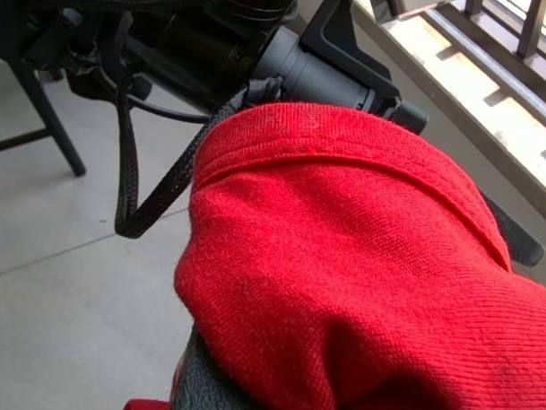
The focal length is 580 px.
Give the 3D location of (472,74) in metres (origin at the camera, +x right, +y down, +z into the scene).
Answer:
(0.319, -0.209, 0.933)

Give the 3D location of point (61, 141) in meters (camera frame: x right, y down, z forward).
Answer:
(-0.448, -0.135, 1.201)

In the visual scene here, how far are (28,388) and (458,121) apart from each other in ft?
2.693

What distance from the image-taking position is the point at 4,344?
102.1 centimetres

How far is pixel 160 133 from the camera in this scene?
1.358 m

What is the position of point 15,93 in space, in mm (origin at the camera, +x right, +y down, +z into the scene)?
(-682, -295, 1489)

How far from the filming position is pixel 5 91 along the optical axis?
150.9cm

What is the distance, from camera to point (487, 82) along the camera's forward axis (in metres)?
0.916

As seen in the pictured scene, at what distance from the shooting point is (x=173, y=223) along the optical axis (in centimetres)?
117.3

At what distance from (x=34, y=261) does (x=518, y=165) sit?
0.883 meters

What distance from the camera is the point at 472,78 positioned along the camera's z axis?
36.48 inches

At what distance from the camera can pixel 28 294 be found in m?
1.082

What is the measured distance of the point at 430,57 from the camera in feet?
3.188

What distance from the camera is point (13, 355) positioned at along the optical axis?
1004 mm

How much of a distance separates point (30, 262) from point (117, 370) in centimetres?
31.6
